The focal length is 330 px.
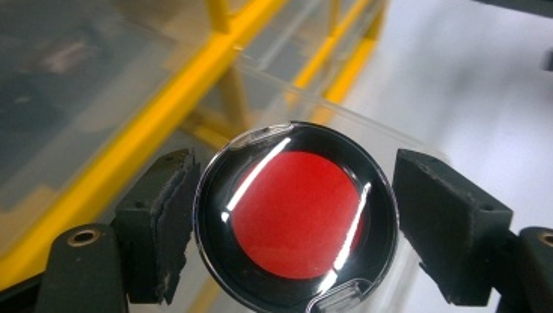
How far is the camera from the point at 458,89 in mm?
388

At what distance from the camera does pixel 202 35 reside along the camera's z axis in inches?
5.21

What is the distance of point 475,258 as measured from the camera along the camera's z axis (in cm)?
6.9

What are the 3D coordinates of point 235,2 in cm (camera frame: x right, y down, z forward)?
(-1.8, -6.7, 13.8)

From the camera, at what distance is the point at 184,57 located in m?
0.131

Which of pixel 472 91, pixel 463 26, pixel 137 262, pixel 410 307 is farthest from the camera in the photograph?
pixel 463 26

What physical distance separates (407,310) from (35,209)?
28.1 cm

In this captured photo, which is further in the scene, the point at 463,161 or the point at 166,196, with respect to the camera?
the point at 463,161

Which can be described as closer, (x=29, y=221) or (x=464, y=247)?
(x=464, y=247)

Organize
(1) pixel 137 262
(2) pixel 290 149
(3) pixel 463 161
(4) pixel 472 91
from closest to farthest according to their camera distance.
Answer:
1. (1) pixel 137 262
2. (2) pixel 290 149
3. (3) pixel 463 161
4. (4) pixel 472 91

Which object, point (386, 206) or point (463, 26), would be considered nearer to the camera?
point (386, 206)

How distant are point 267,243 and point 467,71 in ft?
1.373

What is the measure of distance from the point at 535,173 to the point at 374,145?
0.161 meters

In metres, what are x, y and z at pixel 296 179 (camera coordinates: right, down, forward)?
(0.005, 0.006, 0.085)

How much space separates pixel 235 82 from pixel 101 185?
79mm

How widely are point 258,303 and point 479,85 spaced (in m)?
0.419

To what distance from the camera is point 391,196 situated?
0.084 meters

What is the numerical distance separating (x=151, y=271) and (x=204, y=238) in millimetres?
14

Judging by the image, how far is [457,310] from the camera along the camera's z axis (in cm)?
27.8

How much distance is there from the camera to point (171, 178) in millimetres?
78

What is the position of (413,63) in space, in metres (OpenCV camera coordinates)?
(0.171, -0.116, 0.411)

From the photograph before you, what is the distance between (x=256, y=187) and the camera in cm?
8.4

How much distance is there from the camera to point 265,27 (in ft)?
0.519
